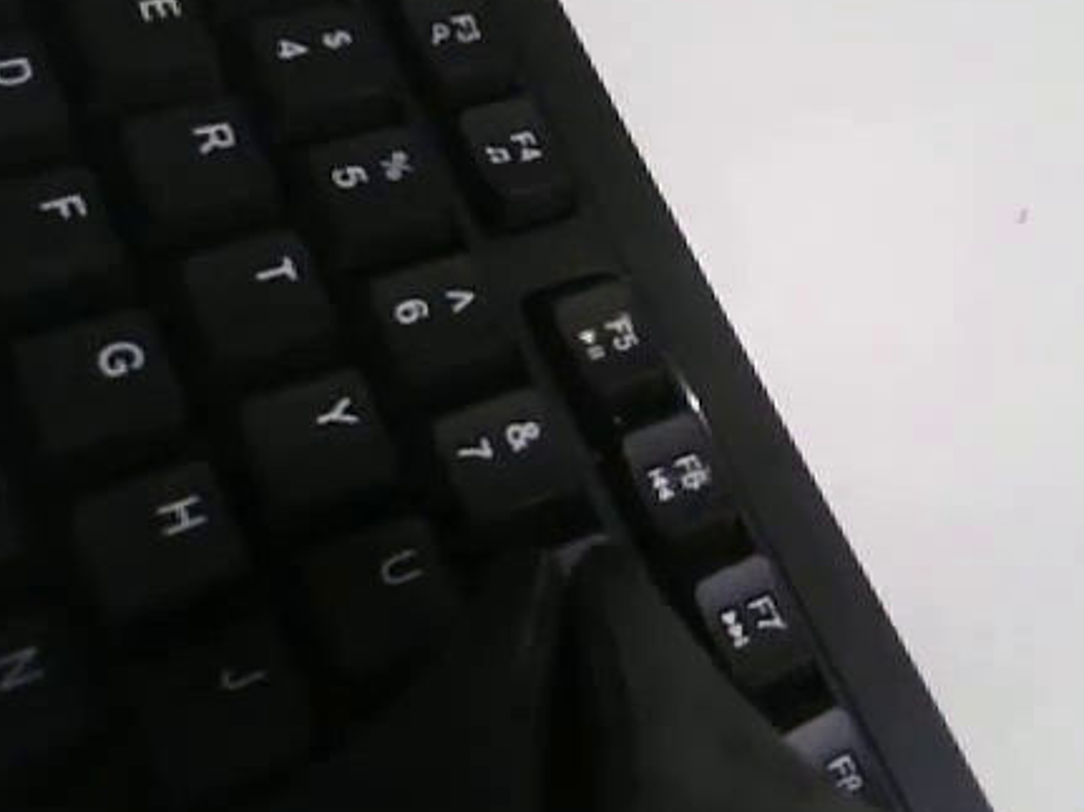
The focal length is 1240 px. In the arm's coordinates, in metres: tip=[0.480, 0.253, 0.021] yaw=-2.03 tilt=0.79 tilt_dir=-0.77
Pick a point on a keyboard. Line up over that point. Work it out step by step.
Keyboard: pixel (225, 280)
Where the gripper would land: (524, 716)
Gap right in the image: about -0.036 m
Gap up in the image: about 0.047 m
Image right, in the arm's axes = (cos(yaw), sin(yaw)) = (cos(-2.03), sin(-2.03)) = (-0.443, -0.896)
Image up, in the arm's axes = (-sin(yaw), cos(yaw)) = (0.896, -0.443)
Move = gap right * image right + gap up * image up = -0.036 * (-0.443, -0.896) + 0.047 * (0.896, -0.443) = (0.058, 0.011) m
New position = tip + move = (0.480, 0.253) + (0.058, 0.011) = (0.538, 0.264) m
Distance to move = sqrt(0.058^2 + 0.011^2) = 0.059 m
Lined up already (within 0.02 m)? 0.059 >= 0.02, so no
